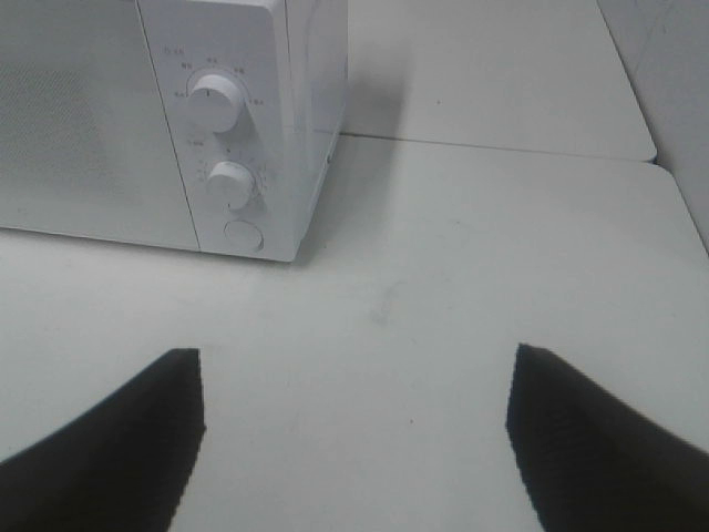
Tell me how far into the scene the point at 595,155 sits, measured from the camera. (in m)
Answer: Looks like 0.674 metres.
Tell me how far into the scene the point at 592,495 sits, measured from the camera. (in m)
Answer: Looks like 0.086 metres.
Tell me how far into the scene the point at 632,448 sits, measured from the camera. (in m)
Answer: Looks like 0.079 metres.
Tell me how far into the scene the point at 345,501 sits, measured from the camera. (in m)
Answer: Looks like 0.381 metres.
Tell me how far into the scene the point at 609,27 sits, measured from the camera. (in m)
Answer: Looks like 0.917 metres.
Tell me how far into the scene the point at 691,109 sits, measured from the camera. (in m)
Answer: Looks like 0.626 metres.
